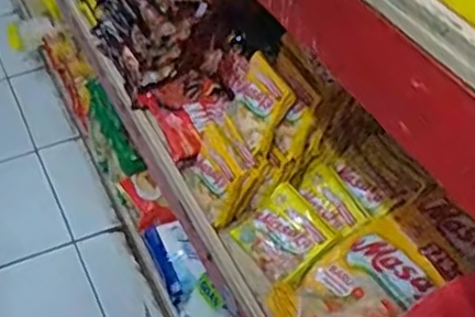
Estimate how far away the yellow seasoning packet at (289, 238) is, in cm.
68.5
